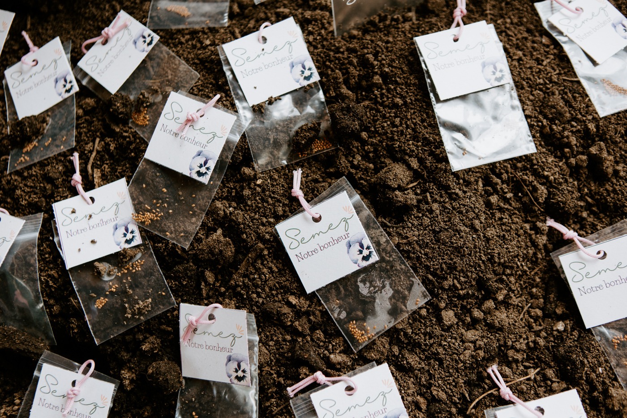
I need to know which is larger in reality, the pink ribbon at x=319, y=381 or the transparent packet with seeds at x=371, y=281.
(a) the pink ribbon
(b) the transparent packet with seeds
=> (b)
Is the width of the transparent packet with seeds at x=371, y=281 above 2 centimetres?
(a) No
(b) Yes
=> (b)
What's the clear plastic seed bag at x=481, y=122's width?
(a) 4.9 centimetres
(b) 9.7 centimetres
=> (a)
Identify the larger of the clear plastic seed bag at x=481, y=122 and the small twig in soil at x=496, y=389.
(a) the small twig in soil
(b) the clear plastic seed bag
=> (b)
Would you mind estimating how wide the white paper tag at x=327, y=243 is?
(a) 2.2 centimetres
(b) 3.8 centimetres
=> (b)
